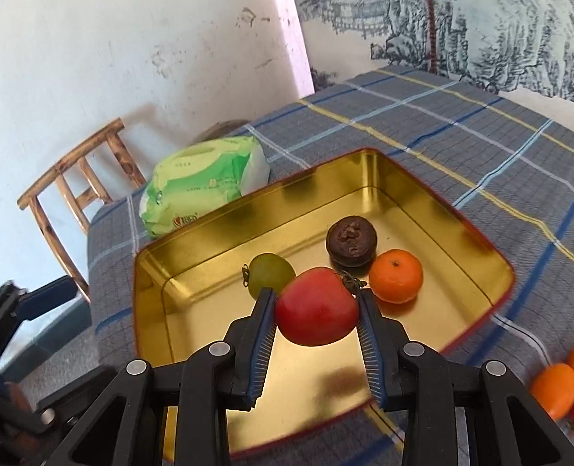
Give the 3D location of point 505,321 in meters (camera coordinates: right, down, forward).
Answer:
(0.155, 0.066, 0.150)

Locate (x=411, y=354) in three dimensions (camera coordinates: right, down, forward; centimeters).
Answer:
(3.6, 3.7, 7.2)

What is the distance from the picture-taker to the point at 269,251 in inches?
9.85

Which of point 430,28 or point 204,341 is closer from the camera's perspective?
point 204,341

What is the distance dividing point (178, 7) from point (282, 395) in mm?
979

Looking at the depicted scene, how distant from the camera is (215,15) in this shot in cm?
69.2

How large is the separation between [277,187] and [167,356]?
6.49 inches

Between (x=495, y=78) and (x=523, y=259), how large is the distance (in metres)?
0.505

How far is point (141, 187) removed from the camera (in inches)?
15.38

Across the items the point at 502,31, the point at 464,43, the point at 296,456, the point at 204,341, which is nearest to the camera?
the point at 296,456

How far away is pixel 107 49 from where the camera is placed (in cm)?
57.9

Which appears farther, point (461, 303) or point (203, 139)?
point (203, 139)

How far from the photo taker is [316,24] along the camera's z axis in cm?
71.7

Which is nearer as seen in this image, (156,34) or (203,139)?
(156,34)

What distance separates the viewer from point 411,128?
1.093 ft

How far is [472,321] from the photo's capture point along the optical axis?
0.526 ft

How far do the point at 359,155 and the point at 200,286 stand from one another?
18.4cm

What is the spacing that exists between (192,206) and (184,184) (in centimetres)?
2.4

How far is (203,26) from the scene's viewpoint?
27.45 inches

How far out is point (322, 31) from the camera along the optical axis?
72.2cm

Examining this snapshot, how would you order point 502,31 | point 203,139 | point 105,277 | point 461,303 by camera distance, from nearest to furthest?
point 461,303 → point 105,277 → point 502,31 → point 203,139

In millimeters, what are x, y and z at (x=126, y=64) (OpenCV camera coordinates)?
(-508, -501, 644)

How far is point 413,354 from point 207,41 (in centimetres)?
98.3
